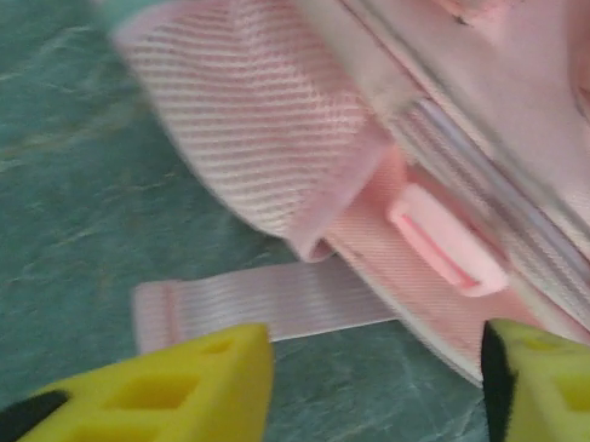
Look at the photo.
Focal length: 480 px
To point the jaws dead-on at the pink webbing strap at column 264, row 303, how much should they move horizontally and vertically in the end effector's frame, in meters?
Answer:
Left: 0.037 m / down: 0.040 m.
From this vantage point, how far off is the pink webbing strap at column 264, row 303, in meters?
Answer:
0.163 m.
